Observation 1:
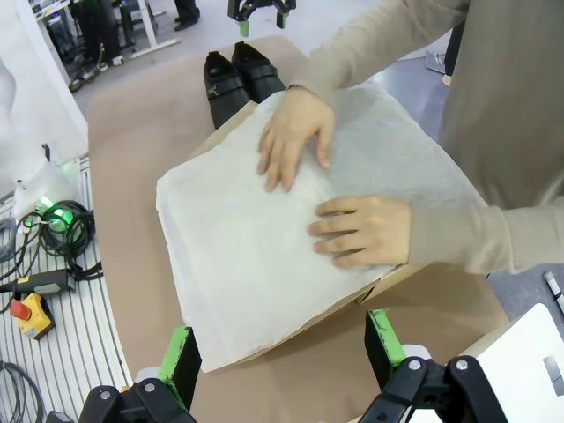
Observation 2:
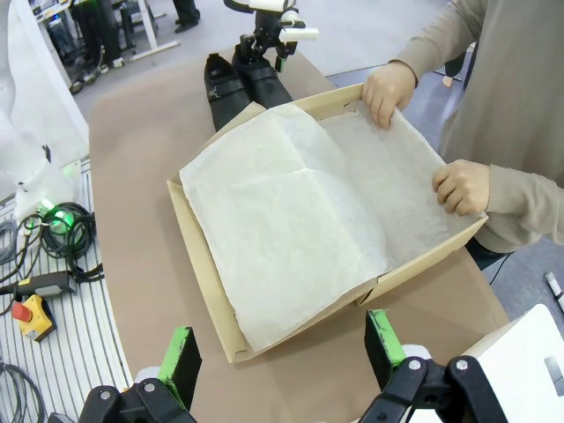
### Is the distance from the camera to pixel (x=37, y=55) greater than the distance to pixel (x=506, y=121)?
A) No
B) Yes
B

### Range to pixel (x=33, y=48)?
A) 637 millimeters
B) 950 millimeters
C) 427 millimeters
B

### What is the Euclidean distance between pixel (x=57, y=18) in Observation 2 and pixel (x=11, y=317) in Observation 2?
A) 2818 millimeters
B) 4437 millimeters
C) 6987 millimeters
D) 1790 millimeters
A

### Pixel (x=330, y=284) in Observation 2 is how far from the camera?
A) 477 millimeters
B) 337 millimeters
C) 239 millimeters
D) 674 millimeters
B

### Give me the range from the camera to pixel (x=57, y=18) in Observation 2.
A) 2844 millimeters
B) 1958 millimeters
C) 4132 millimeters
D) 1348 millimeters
B

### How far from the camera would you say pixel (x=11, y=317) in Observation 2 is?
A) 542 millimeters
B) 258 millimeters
A

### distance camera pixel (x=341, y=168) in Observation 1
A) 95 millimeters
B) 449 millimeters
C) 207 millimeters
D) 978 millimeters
B

